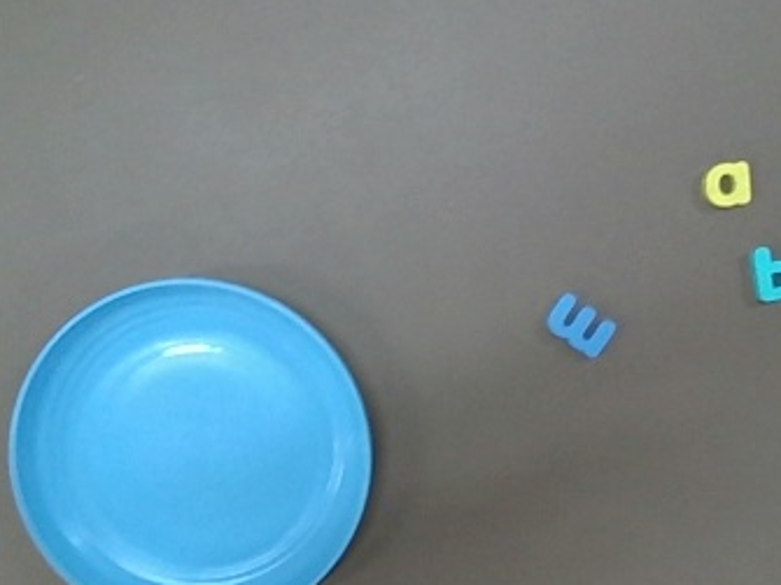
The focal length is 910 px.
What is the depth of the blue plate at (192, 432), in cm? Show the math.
Physical size: about 19.8 cm
Edges: (10, 455), (369, 455)
Size in the image = 369 - 10 = 359 px
Distance = focal length * physical size / size in the image = 910 * 19.8 / 359 = 50.2 cm
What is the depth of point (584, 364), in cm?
52.0
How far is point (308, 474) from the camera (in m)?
0.513
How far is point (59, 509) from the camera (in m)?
0.507
